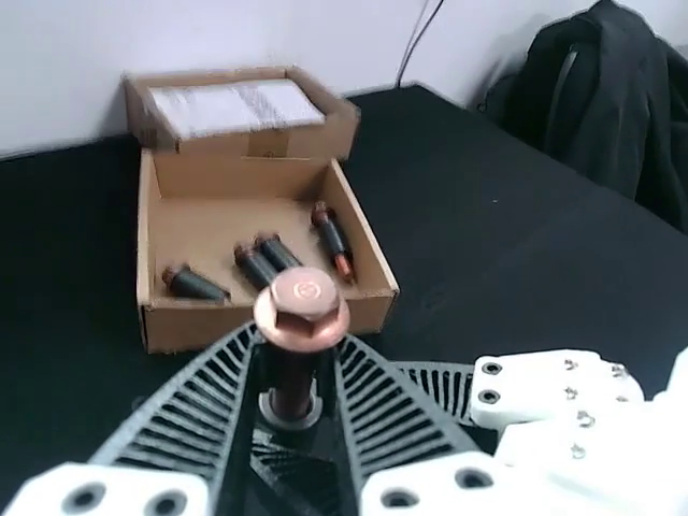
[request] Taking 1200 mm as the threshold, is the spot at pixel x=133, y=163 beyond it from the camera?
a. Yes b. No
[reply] b.
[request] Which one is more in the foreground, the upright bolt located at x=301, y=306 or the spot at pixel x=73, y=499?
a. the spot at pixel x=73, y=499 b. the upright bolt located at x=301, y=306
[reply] a.
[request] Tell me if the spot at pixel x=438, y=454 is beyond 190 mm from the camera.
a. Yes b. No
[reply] b.
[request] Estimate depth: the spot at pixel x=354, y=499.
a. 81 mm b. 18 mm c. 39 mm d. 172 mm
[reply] a.
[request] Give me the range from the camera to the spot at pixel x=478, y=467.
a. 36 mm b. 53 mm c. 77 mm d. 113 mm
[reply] c.
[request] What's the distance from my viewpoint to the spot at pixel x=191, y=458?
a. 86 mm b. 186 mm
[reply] a.
